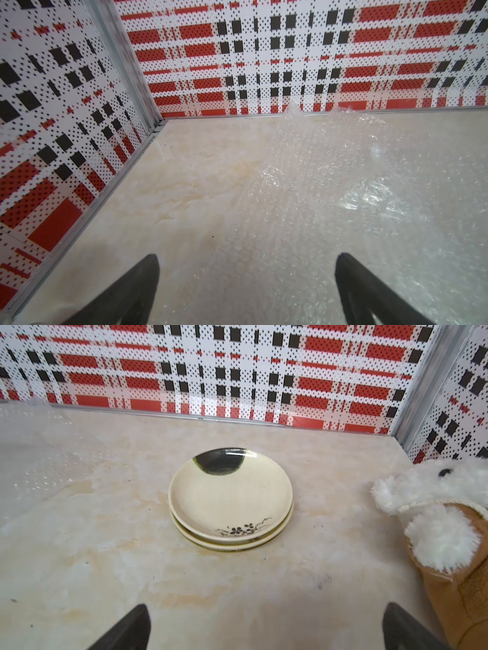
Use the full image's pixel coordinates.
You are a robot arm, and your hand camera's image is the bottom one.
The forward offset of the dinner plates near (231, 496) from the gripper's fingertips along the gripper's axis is 217 mm.
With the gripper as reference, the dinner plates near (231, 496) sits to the left.
